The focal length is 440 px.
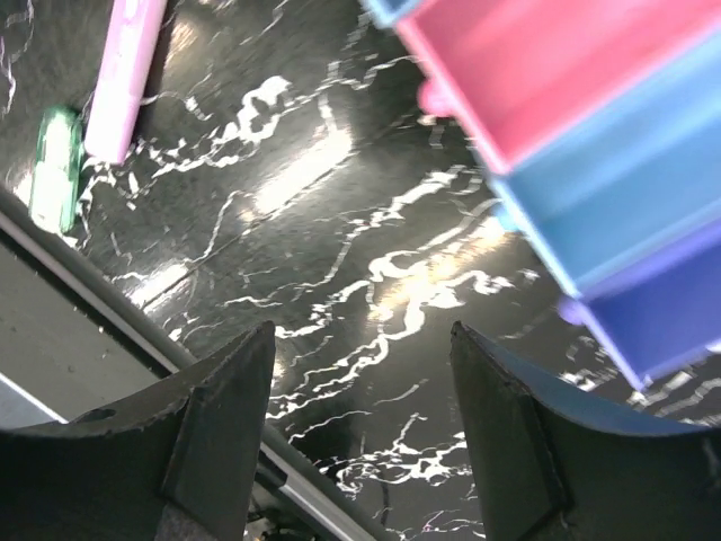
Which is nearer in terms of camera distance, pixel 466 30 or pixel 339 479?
pixel 466 30

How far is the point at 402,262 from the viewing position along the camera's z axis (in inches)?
11.89

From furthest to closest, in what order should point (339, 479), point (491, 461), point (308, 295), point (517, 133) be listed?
point (339, 479), point (308, 295), point (517, 133), point (491, 461)

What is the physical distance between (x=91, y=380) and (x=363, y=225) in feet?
0.931

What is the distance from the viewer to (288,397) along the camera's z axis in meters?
0.375

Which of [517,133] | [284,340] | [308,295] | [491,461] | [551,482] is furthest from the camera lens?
[284,340]

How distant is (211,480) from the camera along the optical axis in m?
0.091

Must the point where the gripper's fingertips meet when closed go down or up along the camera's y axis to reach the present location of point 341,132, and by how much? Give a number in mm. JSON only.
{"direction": "up", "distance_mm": 105}

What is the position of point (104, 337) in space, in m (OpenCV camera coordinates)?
(-0.214, 0.051, 0.359)

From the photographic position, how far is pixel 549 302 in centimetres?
30.7

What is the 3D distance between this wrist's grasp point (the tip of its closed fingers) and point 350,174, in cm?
15.1

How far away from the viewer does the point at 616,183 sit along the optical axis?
0.257m

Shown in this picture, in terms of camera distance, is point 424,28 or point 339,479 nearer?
point 424,28

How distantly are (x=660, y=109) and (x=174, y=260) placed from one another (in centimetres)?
32.0

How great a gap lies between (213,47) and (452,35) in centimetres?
13.2

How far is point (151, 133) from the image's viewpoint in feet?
0.897

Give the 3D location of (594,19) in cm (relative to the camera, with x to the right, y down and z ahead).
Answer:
(11.6, -12.9, 22.0)

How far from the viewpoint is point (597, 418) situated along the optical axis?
0.232 ft

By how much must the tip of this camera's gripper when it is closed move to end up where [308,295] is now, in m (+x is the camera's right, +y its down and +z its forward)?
(-0.040, -0.004, 0.173)

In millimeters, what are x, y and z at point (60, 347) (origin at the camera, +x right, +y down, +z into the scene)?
(-256, 61, 367)

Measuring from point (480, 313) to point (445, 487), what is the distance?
0.652ft

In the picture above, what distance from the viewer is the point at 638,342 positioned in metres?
0.260

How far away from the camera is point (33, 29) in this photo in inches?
9.85

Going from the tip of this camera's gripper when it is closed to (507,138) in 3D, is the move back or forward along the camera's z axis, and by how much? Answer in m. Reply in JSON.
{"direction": "forward", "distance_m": 0.061}

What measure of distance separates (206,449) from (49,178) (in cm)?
27.5

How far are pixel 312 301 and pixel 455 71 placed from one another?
0.179 meters

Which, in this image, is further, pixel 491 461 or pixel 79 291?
pixel 79 291
